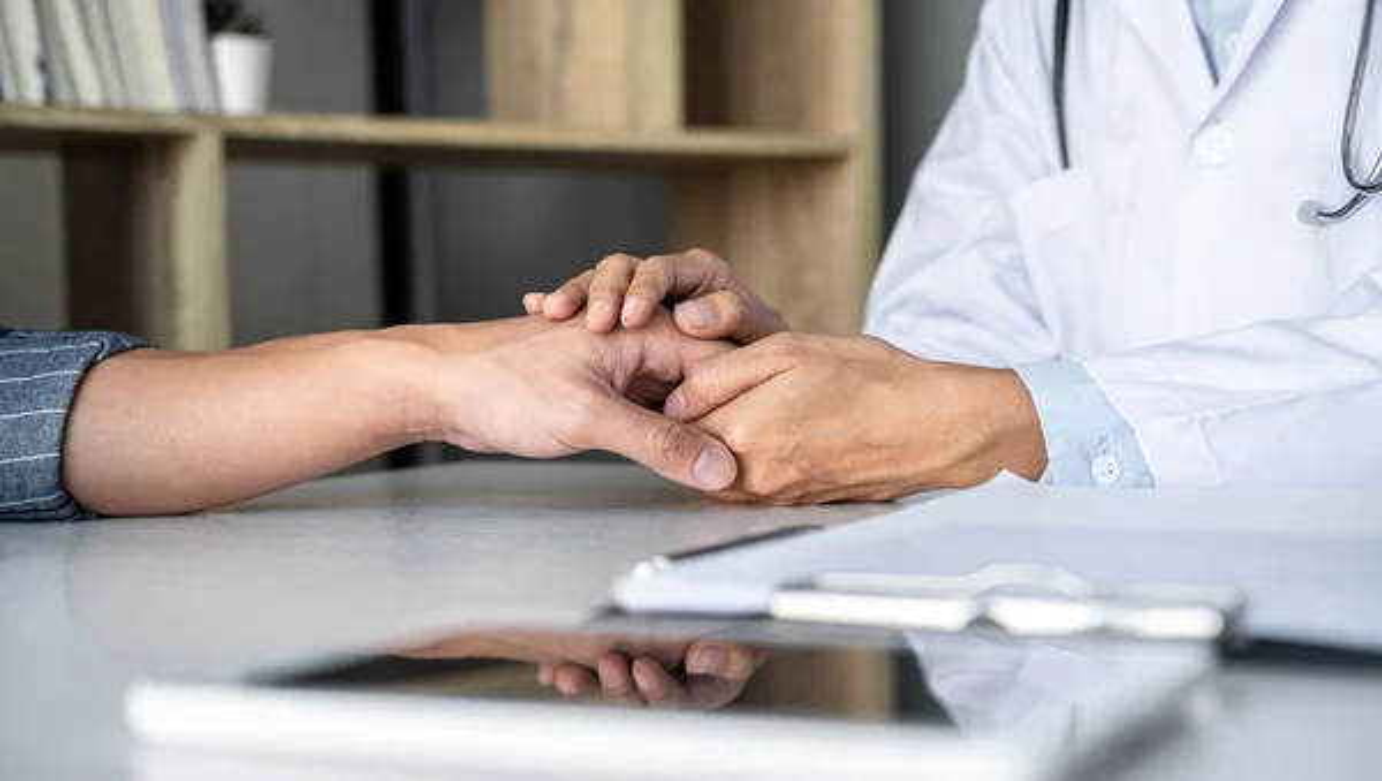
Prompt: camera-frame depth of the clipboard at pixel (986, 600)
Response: 102.0 centimeters.

